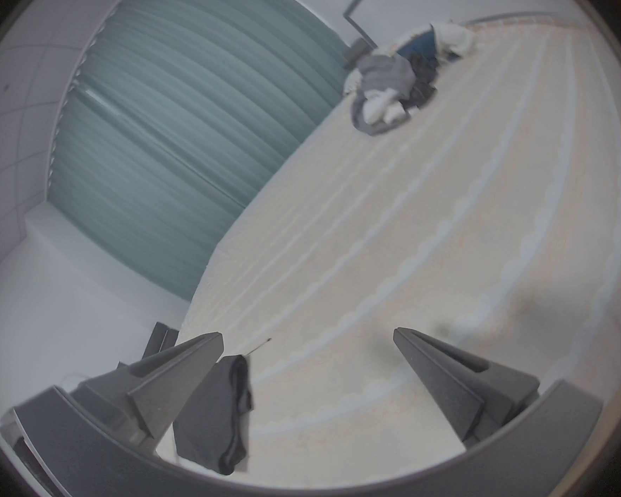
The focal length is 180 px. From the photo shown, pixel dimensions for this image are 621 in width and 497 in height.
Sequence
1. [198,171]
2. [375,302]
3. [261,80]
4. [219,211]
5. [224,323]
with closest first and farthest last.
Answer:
[375,302] < [224,323] < [261,80] < [198,171] < [219,211]

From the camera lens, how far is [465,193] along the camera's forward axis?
150 mm

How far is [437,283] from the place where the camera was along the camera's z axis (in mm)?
137

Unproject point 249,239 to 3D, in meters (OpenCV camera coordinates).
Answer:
(-0.229, -0.032, 0.667)

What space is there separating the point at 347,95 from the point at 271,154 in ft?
2.494

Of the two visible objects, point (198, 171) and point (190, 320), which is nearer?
point (190, 320)

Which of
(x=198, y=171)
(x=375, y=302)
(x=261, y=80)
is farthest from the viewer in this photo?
(x=198, y=171)

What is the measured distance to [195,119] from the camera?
112.7 cm

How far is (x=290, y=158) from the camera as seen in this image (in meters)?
1.133

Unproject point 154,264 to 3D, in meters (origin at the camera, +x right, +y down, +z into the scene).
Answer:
(-1.807, 0.194, 1.716)

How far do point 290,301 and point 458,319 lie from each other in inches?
8.57

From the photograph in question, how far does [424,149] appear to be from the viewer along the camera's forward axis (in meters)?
0.225

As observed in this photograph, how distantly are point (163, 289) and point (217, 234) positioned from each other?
121.3 centimetres

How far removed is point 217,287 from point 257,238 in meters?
0.267

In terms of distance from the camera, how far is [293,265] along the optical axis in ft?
1.058

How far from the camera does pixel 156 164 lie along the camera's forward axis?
4.027 feet

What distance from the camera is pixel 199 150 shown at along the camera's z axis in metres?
1.276

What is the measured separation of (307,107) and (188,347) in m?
1.683

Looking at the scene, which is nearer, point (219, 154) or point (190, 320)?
point (190, 320)

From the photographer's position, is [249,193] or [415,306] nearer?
[415,306]

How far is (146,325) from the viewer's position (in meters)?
1.550

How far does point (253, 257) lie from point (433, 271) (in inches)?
17.99

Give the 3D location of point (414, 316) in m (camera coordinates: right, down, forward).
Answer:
(0.088, 0.057, 0.138)
